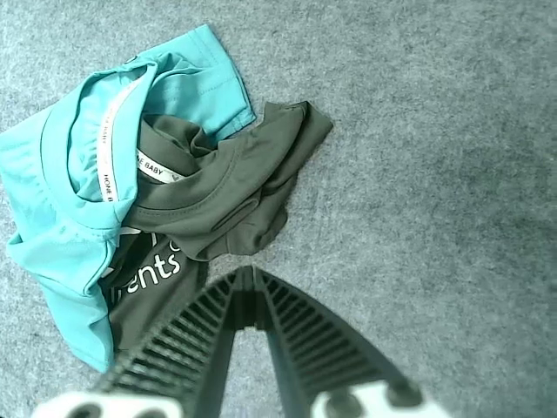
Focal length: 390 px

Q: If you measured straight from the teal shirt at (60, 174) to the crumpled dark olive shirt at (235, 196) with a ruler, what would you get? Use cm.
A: 11.8 cm
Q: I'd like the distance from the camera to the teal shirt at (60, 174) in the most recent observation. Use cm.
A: 26.6 cm
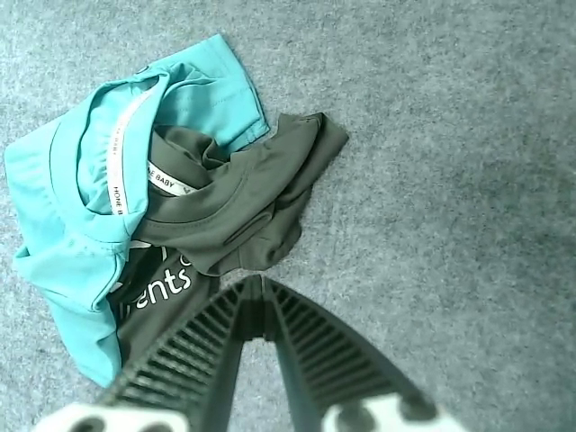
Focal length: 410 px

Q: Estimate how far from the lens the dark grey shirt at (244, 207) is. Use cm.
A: 27.1 cm
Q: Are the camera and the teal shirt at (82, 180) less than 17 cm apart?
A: No
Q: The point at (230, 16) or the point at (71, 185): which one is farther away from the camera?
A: The point at (230, 16)
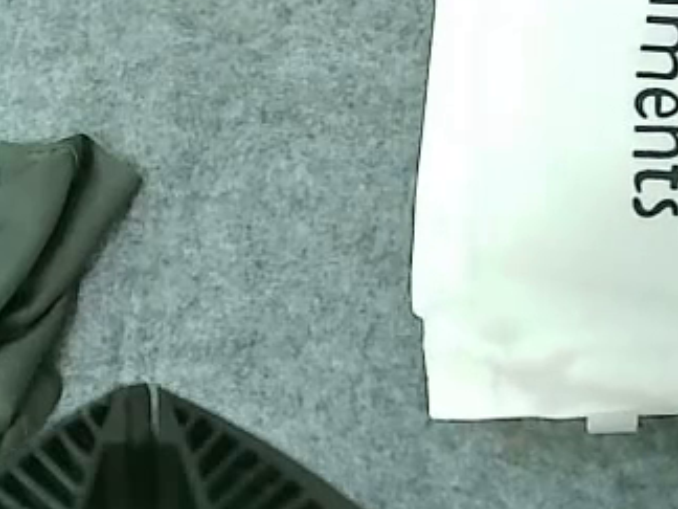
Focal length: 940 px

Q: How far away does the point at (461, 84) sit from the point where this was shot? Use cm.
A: 32.1 cm
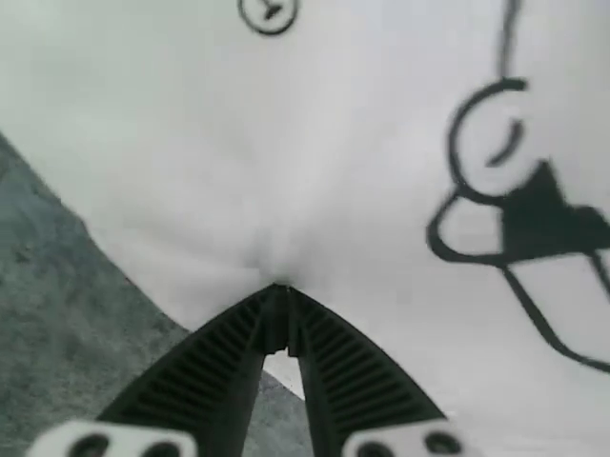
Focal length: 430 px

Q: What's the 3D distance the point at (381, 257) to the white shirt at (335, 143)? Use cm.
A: 3.7 cm
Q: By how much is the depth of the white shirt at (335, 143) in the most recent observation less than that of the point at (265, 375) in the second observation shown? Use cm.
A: 18.1 cm
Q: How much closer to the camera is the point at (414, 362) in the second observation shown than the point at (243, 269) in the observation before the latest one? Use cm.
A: 5.0 cm
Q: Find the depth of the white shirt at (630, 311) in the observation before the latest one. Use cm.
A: 29.8 cm
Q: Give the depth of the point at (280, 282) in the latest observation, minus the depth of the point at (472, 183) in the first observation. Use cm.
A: -14.0 cm
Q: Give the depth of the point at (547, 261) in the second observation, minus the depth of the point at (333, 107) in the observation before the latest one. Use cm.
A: -7.1 cm
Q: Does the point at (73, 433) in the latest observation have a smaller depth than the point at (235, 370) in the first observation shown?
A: Yes
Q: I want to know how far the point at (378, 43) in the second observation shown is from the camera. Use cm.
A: 29.6 cm
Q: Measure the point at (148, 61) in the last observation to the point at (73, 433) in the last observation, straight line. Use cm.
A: 7.8 cm
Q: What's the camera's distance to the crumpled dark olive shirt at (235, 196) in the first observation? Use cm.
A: 26.8 cm
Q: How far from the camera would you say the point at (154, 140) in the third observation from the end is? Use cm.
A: 26.6 cm
